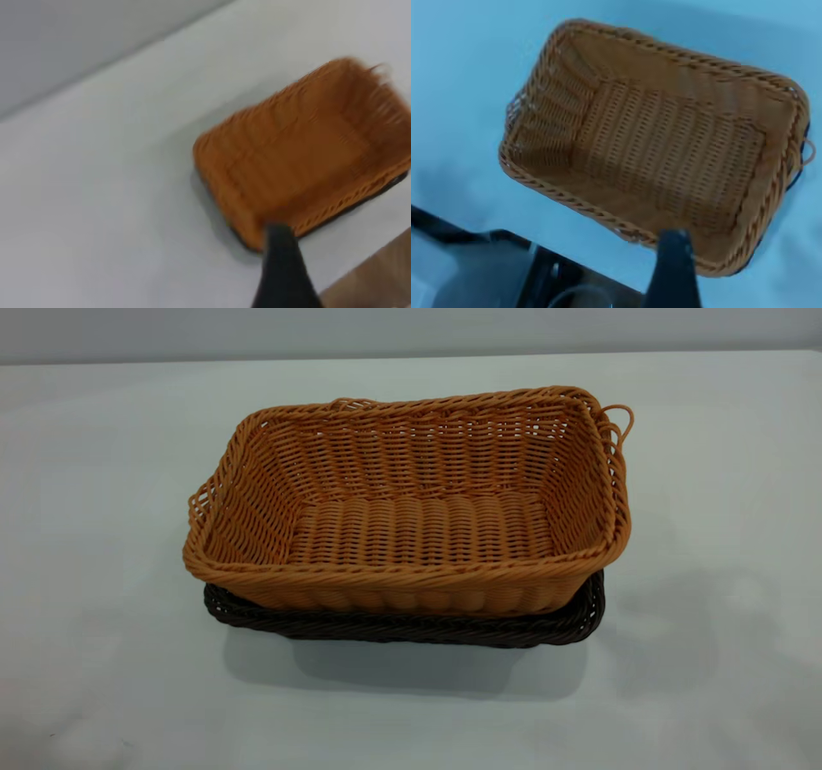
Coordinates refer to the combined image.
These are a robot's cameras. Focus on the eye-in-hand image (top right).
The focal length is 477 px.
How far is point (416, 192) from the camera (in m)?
0.758
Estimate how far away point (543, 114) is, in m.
0.596
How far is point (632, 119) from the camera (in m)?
0.627
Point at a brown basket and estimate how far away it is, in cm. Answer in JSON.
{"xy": [662, 143], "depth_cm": 60.8}
